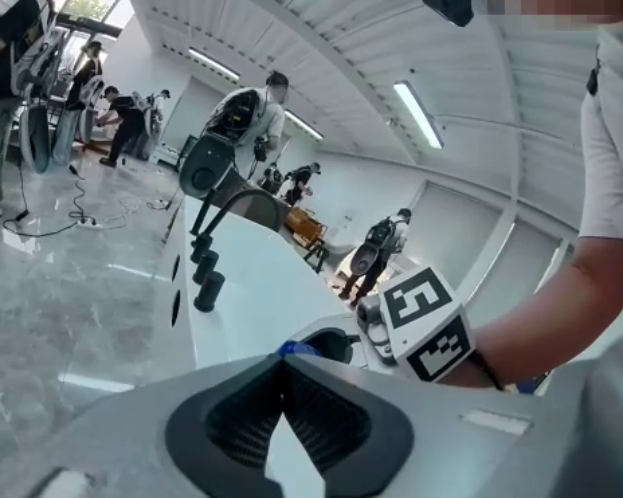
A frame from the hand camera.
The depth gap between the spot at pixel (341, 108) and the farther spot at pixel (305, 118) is 0.68 m.
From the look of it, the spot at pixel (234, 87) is 4.00 m from the camera.
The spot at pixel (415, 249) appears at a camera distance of 3.82 m.
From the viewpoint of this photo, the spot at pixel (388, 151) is 4.34 m away.
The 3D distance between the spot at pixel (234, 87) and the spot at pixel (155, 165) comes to 2.71 m.
